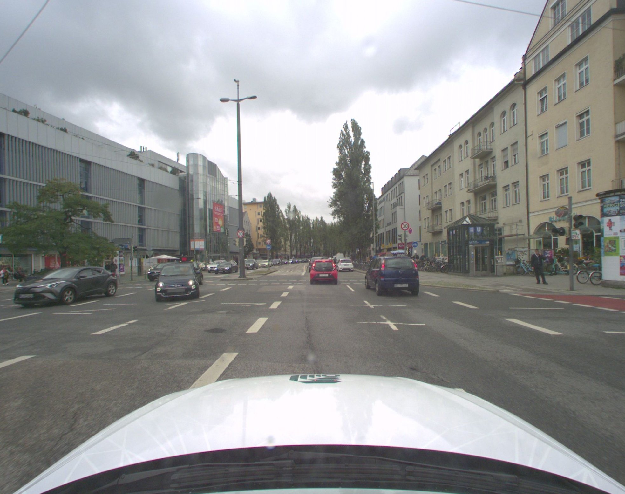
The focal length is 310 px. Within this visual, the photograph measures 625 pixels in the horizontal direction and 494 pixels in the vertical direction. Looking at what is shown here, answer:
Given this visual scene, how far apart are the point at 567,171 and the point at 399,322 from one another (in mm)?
31907

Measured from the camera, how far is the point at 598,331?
6.02 m

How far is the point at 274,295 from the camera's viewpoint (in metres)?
12.5

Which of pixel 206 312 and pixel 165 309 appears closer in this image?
pixel 206 312

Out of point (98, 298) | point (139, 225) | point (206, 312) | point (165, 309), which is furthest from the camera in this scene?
point (139, 225)

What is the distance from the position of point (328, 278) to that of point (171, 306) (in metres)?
9.17

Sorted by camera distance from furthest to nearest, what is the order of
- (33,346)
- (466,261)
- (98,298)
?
(466,261) → (98,298) → (33,346)

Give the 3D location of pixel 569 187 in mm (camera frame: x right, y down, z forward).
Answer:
(20819, -4762, 25248)

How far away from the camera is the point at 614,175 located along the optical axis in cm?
2127

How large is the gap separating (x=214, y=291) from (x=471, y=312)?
11571 millimetres

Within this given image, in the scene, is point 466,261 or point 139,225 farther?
point 139,225

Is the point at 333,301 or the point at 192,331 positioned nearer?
the point at 192,331

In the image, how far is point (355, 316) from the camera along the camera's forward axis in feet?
26.1

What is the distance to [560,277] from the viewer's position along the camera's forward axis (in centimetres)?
1707

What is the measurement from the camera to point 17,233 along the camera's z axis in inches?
1008

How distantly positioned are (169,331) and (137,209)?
59.6m

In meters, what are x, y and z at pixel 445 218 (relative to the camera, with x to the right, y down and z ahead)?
(20.72, -4.38, 48.27)

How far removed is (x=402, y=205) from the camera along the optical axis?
68.7m

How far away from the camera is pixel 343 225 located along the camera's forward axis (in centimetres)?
6702

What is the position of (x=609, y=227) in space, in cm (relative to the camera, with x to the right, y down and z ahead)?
(1280, -83, 1339)

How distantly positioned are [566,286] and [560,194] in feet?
53.8

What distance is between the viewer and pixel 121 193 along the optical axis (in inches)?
2134

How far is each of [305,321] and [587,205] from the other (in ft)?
87.2
